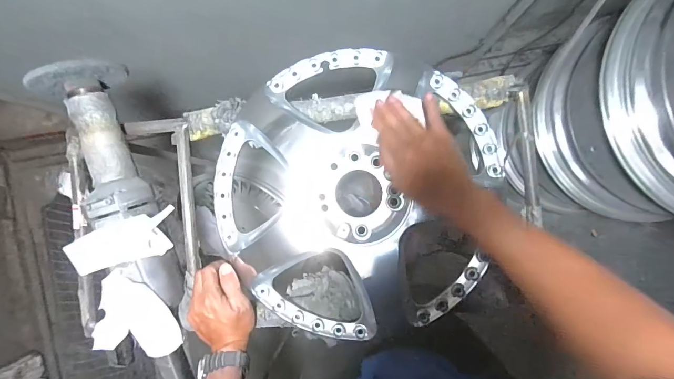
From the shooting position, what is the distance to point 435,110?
478mm

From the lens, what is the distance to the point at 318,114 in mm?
553

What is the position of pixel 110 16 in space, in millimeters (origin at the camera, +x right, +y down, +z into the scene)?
(-416, -317, 639)

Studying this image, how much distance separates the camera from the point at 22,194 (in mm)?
1226

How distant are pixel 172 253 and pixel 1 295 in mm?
1149

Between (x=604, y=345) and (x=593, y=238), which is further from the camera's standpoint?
(x=593, y=238)

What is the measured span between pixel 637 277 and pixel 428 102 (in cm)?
116.6

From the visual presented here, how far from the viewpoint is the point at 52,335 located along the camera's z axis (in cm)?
125.5

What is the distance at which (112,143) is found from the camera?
52.0cm

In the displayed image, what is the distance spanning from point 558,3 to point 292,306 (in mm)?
1031

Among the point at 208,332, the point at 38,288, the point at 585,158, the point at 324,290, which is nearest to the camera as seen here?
the point at 208,332

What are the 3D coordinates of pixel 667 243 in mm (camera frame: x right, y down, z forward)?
(987, 161, 1042)

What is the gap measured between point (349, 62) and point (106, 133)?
0.377 metres

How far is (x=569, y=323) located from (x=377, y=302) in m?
0.230

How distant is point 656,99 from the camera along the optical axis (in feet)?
1.790

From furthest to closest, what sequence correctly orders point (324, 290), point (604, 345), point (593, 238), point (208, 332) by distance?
point (593, 238), point (324, 290), point (208, 332), point (604, 345)

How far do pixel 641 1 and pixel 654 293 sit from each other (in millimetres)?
980

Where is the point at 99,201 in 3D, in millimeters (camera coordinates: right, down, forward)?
(-324, 17, 476)

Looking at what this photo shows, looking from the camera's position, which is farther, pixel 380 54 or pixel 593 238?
pixel 593 238

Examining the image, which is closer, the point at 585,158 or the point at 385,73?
the point at 385,73

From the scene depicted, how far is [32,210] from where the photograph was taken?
4.094 ft

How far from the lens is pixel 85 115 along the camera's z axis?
19.90 inches

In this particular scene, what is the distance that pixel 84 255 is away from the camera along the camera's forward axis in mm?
482
